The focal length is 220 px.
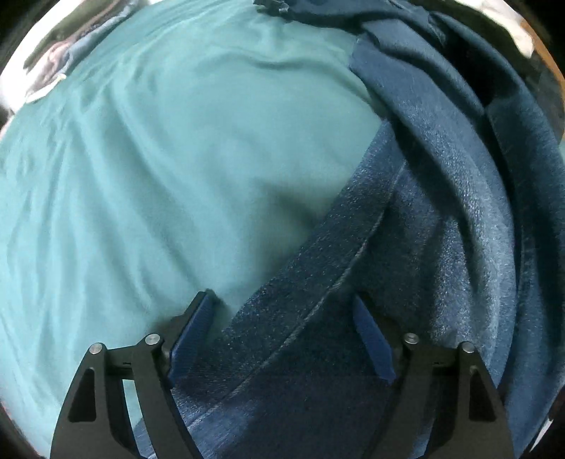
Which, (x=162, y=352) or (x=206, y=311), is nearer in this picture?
(x=162, y=352)

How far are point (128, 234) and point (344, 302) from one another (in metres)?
0.123

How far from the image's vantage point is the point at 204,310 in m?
0.092

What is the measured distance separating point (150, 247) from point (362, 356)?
12.6cm

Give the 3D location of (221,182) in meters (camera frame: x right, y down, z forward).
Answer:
(-0.030, -0.027, 0.105)

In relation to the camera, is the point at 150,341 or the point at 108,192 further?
the point at 108,192

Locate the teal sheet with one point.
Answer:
(159, 176)

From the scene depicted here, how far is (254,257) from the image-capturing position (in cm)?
10.2

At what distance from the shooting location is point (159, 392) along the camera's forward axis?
0.142ft

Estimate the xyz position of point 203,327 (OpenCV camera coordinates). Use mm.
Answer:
(-36, 42, 90)

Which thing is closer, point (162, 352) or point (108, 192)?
point (162, 352)

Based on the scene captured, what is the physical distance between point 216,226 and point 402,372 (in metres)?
0.102

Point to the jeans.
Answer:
(441, 247)

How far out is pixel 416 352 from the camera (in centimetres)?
6.1

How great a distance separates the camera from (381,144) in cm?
12.2

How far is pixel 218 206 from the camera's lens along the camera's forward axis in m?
0.104

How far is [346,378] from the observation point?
3.77 inches

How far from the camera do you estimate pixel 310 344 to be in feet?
0.330

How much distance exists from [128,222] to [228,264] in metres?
0.064
